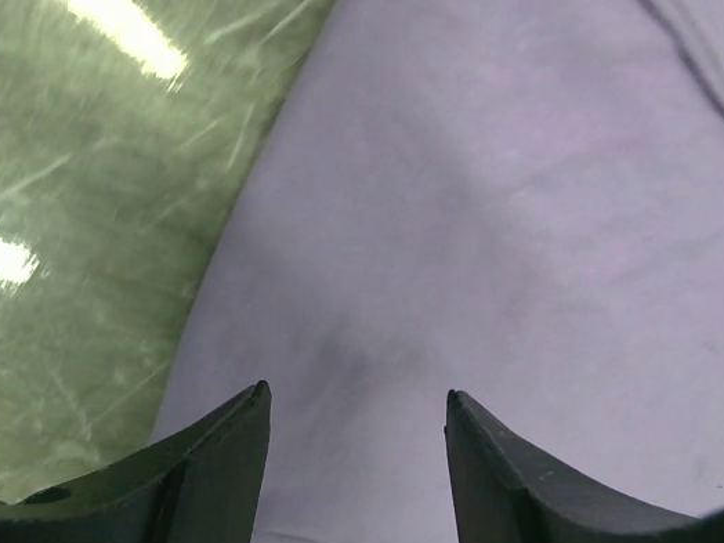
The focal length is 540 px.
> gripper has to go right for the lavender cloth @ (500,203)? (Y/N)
Y
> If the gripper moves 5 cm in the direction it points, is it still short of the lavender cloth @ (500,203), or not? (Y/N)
Y
